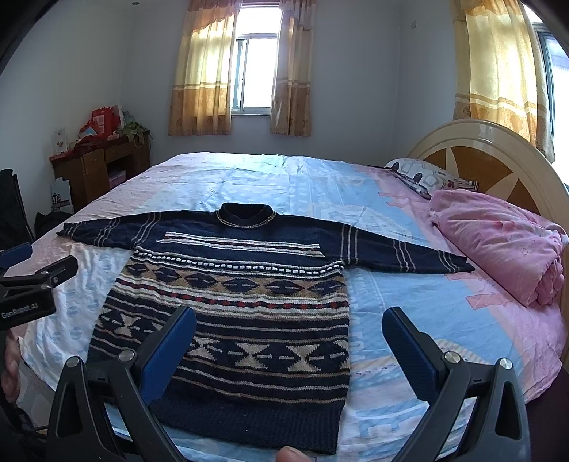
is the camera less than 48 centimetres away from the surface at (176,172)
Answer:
No
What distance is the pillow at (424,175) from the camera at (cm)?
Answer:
101.0 centimetres.
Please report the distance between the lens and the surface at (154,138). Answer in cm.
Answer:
That's 218.6 centimetres.
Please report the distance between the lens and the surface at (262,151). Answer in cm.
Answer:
228.8 centimetres.
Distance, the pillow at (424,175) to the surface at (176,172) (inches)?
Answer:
That's roughly 52.2 inches.
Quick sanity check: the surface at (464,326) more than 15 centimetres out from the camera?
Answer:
Yes
